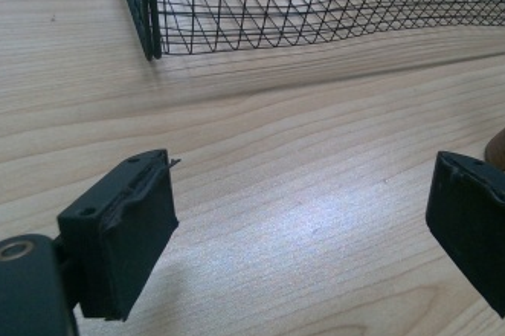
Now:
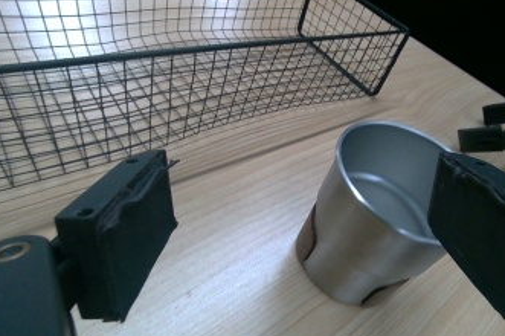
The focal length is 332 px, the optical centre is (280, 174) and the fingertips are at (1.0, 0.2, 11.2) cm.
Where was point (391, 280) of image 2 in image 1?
out of view
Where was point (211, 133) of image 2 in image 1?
[380, 37]
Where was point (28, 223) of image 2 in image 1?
[224, 89]
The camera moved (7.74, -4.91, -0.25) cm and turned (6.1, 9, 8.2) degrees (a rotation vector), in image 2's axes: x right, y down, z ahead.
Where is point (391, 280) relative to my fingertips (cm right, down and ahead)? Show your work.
Match in image 1: out of view, so can't triangulate
Depth by eye ≈ 16.4 cm
Right of the camera = (x - centre x) × depth / focal length = (391 - 280) × 16.4 / 332 = 5.5 cm
Down from the camera = (y - centre y) × depth / focal length = (280 - 174) × 16.4 / 332 = 5.2 cm
From the fingertips = (right, down, depth) - fingertips = (5.5, 5.2, 16.4) - (1.0, 0.2, 11.2) = (4.5, 5.0, 5.2) cm
Between the fingers? no
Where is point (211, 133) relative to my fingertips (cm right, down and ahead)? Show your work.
Match in image 1: (380, 37)
Lens distortion: small
Without the rotation = (380, 37) rotated by (-6.1, -9, -8.2) degrees = (306, 72)
Shift in x = 306 - 211 = 95 px
Pixels from centre = 306 - 280 = 26 px
Depth = (focal length × move right - pixels from centre × move ahead) / shift = (332 × 7.74 - 26 × (-0.25)) / 95 = (2569.68 - (-6.5)) / 95 = 2576.18 / 95 = 27.1 cm
Right of the camera = (x - centre x) × depth / focal length = (211 - 280) × 27.1 / 332 = -5.6 cm
Down from the camera = (y - centre y) × depth / focal length = (133 - 174) × 27.1 / 332 = -3.3 cm
From the fingertips = (right, down, depth) - fingertips = (-5.6, -3.3, 27.1) - (1.0, 0.2, 11.2) = (-6.6, -3.5, 15.9) cm
Between the fingers? no
